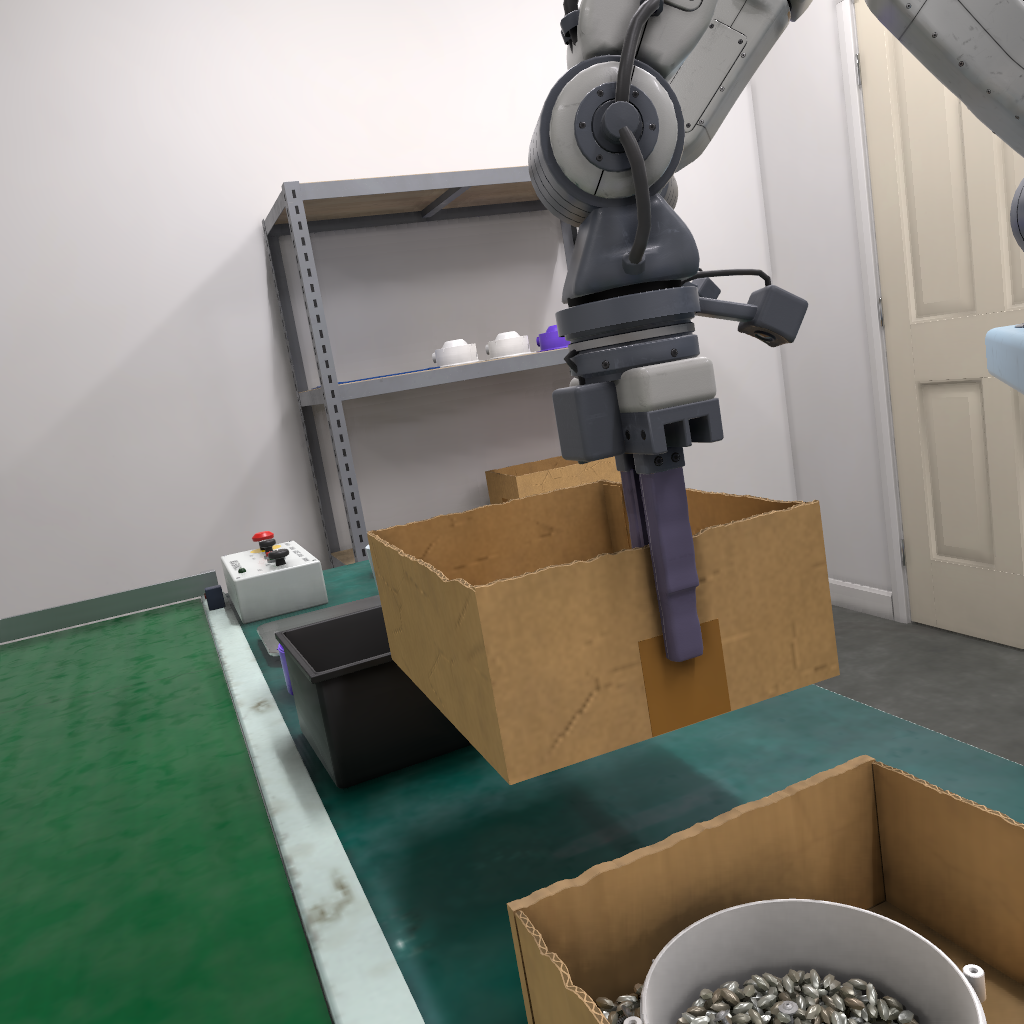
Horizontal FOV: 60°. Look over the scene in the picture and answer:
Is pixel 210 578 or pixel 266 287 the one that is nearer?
pixel 210 578

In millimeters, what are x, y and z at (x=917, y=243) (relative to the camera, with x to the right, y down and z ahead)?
(1225, -811, 2666)

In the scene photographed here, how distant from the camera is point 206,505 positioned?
8.489 ft

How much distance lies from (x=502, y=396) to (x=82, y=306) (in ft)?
4.135

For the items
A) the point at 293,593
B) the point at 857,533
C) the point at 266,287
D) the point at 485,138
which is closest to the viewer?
the point at 293,593

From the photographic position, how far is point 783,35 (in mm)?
2973

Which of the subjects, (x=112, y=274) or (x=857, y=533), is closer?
(x=112, y=274)

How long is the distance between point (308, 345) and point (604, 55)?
7.798ft

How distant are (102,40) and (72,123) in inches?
9.48

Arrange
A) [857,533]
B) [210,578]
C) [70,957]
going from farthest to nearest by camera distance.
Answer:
[857,533] > [210,578] > [70,957]

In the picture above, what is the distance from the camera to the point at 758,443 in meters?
3.318

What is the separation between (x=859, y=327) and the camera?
2.937m

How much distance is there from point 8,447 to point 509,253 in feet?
5.203

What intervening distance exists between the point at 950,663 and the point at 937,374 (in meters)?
0.873

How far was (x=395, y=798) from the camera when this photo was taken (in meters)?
0.682

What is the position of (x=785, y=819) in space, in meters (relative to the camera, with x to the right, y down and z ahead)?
(0.135, 0.152, 0.436)

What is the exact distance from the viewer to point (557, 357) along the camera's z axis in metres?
2.479

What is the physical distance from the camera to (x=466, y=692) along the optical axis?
472 millimetres

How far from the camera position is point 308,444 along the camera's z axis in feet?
8.668

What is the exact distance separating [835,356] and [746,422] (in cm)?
39.4

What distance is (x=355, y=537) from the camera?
230.3cm

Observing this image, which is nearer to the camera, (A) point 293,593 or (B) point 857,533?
(A) point 293,593

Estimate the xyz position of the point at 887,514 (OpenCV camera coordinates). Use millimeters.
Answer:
(1268, 8, 2979)
